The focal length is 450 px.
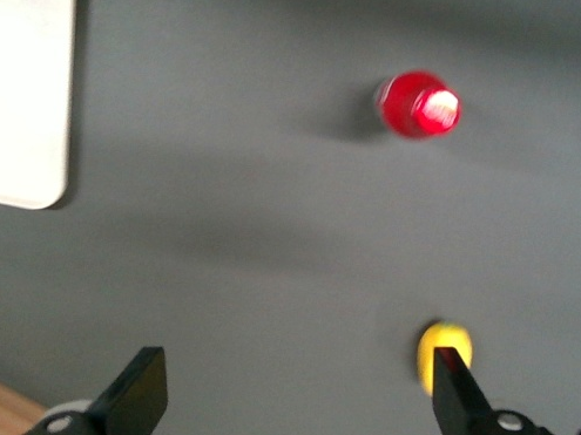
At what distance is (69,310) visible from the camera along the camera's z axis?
1.714 ft

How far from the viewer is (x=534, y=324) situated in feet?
1.575

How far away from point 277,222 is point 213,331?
0.148m

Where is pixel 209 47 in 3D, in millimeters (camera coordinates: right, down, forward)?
(-77, -163, 430)

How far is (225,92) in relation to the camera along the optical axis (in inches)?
17.34

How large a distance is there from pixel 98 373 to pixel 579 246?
1.809 feet

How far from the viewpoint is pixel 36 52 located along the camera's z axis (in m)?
0.445

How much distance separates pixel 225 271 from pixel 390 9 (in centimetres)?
31.0

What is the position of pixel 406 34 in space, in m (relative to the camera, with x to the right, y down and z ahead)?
(0.109, -0.172, 0.410)

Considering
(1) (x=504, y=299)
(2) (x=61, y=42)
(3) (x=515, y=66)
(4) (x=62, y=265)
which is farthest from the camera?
(4) (x=62, y=265)

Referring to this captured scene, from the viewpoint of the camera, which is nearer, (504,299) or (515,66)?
(515,66)

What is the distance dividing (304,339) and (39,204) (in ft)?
1.039

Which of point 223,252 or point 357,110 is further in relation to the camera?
point 223,252

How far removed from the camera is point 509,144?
430 millimetres

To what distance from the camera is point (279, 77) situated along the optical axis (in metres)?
0.432

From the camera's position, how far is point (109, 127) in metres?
0.460

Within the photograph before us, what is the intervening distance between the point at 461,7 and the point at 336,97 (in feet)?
0.467

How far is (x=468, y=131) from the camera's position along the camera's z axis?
43.0 centimetres

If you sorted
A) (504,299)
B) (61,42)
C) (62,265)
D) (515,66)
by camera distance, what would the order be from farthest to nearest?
(62,265) → (504,299) → (61,42) → (515,66)

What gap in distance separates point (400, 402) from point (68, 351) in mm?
385

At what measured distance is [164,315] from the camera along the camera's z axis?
51.4 centimetres

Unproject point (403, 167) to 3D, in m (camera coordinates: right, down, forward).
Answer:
(0.113, -0.051, 0.445)

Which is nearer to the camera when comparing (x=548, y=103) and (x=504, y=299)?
(x=548, y=103)
